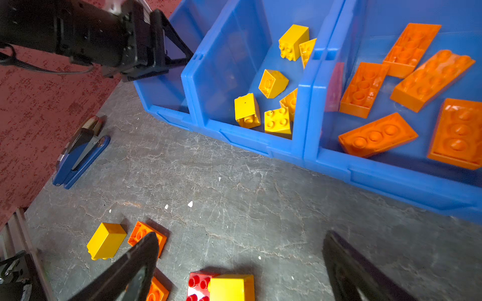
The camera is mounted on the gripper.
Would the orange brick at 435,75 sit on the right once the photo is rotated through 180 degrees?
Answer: no
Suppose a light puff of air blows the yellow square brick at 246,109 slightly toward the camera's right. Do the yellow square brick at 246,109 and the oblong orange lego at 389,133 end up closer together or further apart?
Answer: closer together
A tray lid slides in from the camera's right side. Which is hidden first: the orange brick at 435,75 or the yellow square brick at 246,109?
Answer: the orange brick
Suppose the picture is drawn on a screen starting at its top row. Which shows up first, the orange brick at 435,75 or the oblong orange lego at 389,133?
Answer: the orange brick
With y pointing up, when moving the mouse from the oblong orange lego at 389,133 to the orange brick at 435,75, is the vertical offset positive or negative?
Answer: positive
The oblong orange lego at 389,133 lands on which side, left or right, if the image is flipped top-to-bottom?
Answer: right
